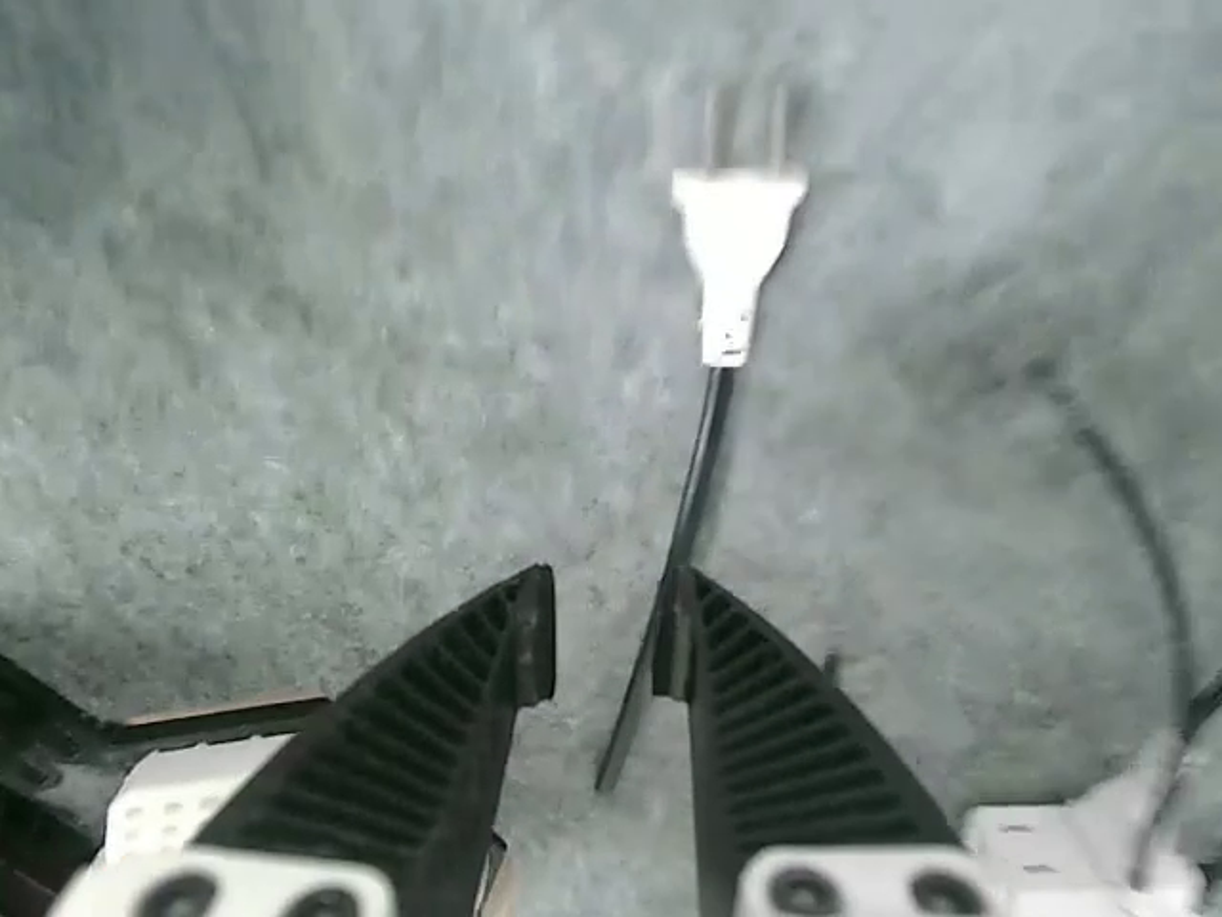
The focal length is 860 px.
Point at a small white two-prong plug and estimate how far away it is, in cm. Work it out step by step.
Position in the image: (736, 211)
Edge pixels: (674, 203), (786, 243)
Size in the image = √((786 − 674)² + (243 − 203)²) = 119 px
Real size ≈ 2.3 cm
Depth = focal length × real size ÷ size in the image = 860 × 2.3 ÷ 119 = 16.6 cm
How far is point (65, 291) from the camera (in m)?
0.176
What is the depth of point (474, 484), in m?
0.195
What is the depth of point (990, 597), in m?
0.206
